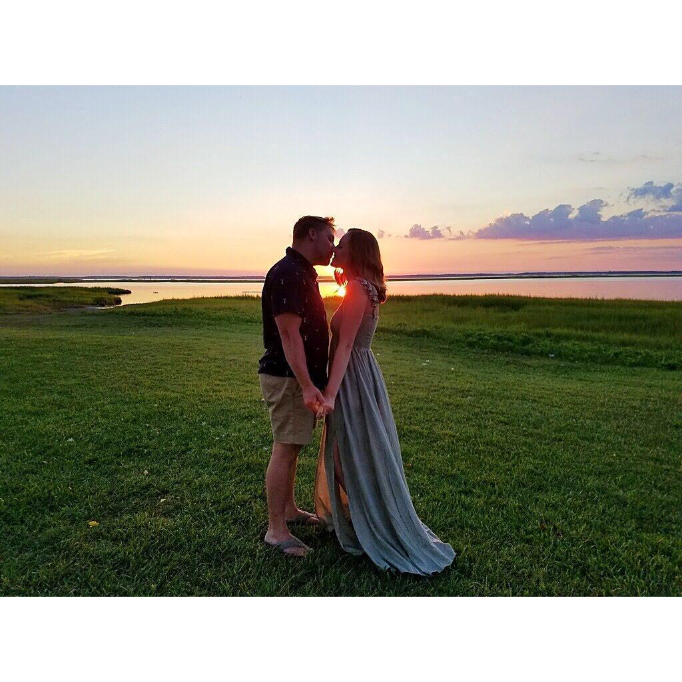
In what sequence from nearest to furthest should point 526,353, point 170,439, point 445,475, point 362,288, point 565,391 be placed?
point 362,288 < point 445,475 < point 170,439 < point 565,391 < point 526,353

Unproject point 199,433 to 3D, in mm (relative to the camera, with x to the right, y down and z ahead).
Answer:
(-1596, 1048, 5773)

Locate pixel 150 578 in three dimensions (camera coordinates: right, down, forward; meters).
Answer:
(-1.16, 1.44, 3.11)

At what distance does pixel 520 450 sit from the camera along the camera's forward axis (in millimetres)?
5527

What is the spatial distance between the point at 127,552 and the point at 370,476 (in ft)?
5.48

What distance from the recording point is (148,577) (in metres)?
3.12

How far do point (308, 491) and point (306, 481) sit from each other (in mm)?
235

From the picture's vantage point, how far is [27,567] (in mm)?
3207

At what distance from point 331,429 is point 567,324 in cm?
1845

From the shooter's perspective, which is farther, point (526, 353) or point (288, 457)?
point (526, 353)

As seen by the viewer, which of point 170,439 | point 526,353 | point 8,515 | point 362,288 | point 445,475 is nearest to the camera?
point 362,288

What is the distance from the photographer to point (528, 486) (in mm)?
4570

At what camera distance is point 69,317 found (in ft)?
67.6

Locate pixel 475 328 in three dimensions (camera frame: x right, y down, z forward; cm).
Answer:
(439, -40, 1667)

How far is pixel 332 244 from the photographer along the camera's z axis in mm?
3299

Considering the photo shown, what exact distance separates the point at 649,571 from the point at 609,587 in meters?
0.36

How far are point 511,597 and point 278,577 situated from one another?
54.5 inches

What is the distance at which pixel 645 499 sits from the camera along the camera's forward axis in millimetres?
4371

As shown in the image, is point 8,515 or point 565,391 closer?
point 8,515

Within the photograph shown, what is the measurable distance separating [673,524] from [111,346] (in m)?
11.3

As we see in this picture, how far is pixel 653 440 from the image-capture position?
6020mm

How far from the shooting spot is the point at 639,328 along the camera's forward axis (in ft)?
59.1

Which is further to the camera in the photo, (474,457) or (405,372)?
(405,372)
